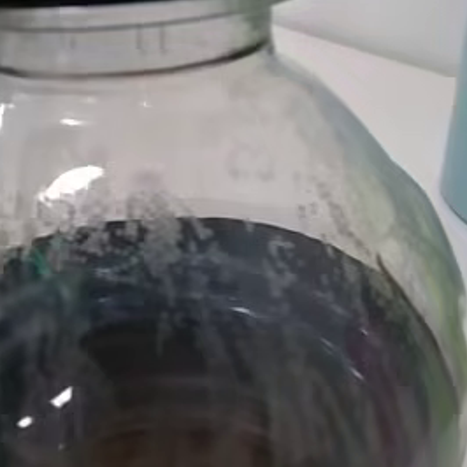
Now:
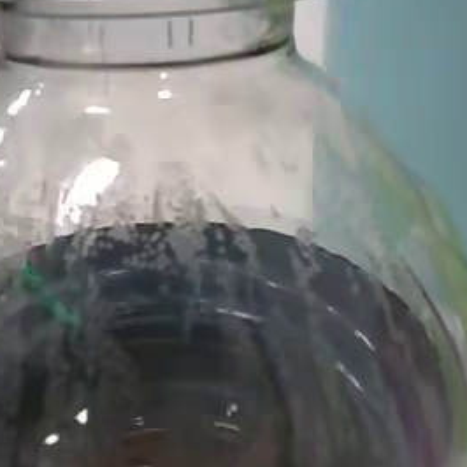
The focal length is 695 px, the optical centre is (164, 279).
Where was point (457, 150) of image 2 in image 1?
out of view
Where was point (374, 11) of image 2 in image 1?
out of view
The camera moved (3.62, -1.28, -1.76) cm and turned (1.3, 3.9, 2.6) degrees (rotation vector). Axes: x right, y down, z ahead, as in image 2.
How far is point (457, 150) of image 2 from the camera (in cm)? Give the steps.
Match in image 1: out of view, so can't triangulate
Depth ≈ 28.2 cm
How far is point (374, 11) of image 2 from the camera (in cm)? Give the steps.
Match in image 1: out of view, so can't triangulate
Depth ≈ 28.5 cm
